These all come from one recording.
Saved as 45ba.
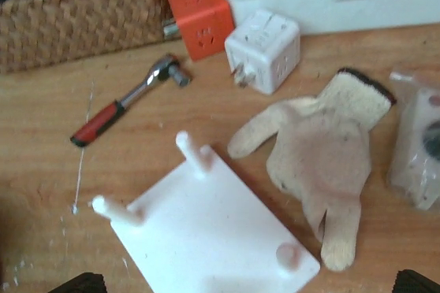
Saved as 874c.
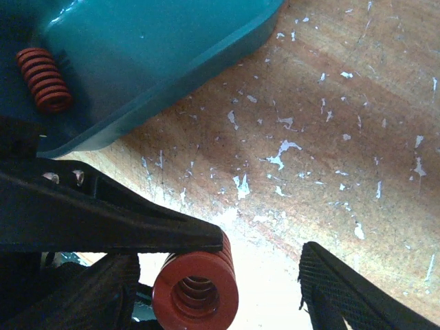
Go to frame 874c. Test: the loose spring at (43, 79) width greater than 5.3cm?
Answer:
no
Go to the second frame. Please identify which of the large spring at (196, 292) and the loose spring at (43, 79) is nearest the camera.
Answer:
large spring
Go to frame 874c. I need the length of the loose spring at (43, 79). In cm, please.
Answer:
5.8
